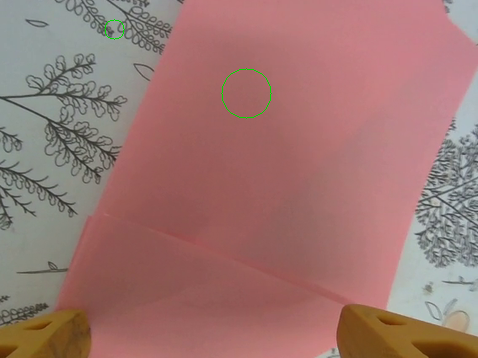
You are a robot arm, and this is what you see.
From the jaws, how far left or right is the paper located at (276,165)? Right 0.020 meters
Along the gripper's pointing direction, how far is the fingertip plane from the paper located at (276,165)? 0.028 meters
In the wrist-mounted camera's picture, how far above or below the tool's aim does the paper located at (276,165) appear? Up 0.037 meters
